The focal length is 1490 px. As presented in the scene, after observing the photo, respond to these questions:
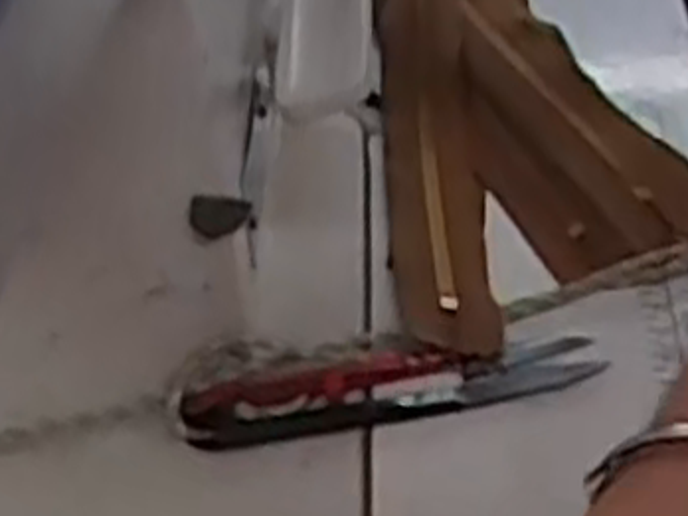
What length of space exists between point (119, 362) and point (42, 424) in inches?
1.04

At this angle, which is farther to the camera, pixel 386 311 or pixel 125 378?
pixel 386 311

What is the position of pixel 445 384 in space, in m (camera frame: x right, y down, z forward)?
(0.026, 0.032, 0.379)

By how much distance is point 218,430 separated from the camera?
0.37 metres

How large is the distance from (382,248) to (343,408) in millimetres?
69

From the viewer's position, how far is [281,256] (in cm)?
44.0

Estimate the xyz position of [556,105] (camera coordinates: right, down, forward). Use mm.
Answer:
(65, -46, 452)

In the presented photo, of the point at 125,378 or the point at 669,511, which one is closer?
the point at 669,511

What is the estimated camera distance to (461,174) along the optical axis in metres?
0.45

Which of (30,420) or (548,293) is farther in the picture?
(548,293)

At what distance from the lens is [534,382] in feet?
1.25

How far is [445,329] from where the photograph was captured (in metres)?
0.40

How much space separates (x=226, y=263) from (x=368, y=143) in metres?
0.11

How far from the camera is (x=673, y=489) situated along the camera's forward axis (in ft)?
0.87

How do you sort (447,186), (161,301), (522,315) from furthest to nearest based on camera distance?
(447,186) → (522,315) → (161,301)

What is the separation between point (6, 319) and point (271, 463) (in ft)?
0.24

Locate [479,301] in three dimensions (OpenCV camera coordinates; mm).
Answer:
(37, 12, 403)

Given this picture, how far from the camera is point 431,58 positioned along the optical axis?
1.625 feet

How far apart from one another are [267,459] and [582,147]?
0.452 ft

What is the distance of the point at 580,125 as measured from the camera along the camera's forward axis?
44.6 cm

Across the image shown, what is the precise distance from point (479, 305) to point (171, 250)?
93mm

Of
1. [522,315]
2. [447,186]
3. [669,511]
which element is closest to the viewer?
[669,511]

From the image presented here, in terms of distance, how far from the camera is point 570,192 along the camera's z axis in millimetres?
423
